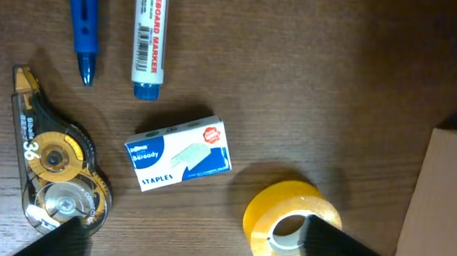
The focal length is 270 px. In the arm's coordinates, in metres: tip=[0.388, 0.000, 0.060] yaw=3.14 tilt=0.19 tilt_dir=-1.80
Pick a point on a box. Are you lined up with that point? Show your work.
Box: at (178, 153)
Spot straight below the gripper: (192, 168)
Error right in the image ≈ -0.007 m
Error up in the image ≈ 0.009 m
Image right, in the arm's axes = (cos(yaw), sin(yaw)) = (cos(3.14), sin(3.14)) = (-1.000, 0.002)
Image up, in the arm's axes = (-sin(yaw), cos(yaw)) = (-0.002, -1.000)
Move = error right * image right + error up * image up = -0.007 * (-1.000, 0.002) + 0.009 * (-0.002, -1.000) = (0.007, -0.009) m
Goal = tip + move = (0.388, 0.000) + (0.007, -0.009) = (0.395, -0.009) m
Length of the move = sqrt(0.007^2 + (-0.009)^2) = 0.011 m
Lined up (within 0.02 m)? 0.011 < 0.02, so yes
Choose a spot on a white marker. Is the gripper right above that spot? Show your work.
White marker: at (150, 40)
Spot straight below the gripper: (192, 168)
Error right in the image ≈ -0.020 m
Error up in the image ≈ 0.066 m
Image right, in the arm's axes = (cos(yaw), sin(yaw)) = (cos(3.14), sin(3.14)) = (-1.000, 0.002)
Image up, in the arm's axes = (-sin(yaw), cos(yaw)) = (-0.002, -1.000)
Move = error right * image right + error up * image up = -0.020 * (-1.000, 0.002) + 0.066 * (-0.002, -1.000) = (0.020, -0.066) m
Goal = tip + move = (0.388, 0.000) + (0.020, -0.066) = (0.408, -0.066) m
Length of the move = sqrt(0.020^2 + (-0.066)^2) = 0.069 m
Lined up (within 0.02 m)? 0.069 >= 0.02, so no
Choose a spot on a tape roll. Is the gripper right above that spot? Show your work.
Tape roll: at (290, 199)
Spot straight below the gripper: (192, 168)
Error right in the image ≈ 0.056 m
Error up in the image ≈ -0.019 m
Image right, in the arm's axes = (cos(yaw), sin(yaw)) = (cos(3.14), sin(3.14)) = (-1.000, 0.002)
Image up, in the arm's axes = (-sin(yaw), cos(yaw)) = (-0.002, -1.000)
Move = error right * image right + error up * image up = 0.056 * (-1.000, 0.002) + (-0.019) * (-0.002, -1.000) = (-0.056, 0.019) m
Goal = tip + move = (0.388, 0.000) + (-0.056, 0.019) = (0.332, 0.019) m
Length of the move = sqrt((-0.056)^2 + 0.019^2) = 0.059 m
Lined up (within 0.02 m)? 0.059 >= 0.02, so no
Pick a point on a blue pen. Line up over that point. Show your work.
Blue pen: at (83, 42)
Spot straight below the gripper: (192, 168)
Error right in the image ≈ -0.053 m
Error up in the image ≈ 0.066 m
Image right, in the arm's axes = (cos(yaw), sin(yaw)) = (cos(3.14), sin(3.14)) = (-1.000, 0.002)
Image up, in the arm's axes = (-sin(yaw), cos(yaw)) = (-0.002, -1.000)
Move = error right * image right + error up * image up = -0.053 * (-1.000, 0.002) + 0.066 * (-0.002, -1.000) = (0.053, -0.066) m
Goal = tip + move = (0.388, 0.000) + (0.053, -0.066) = (0.441, -0.066) m
Length of the move = sqrt(0.053^2 + (-0.066)^2) = 0.085 m
Lined up to begin with (within 0.02 m)? 0.085 >= 0.02, so no
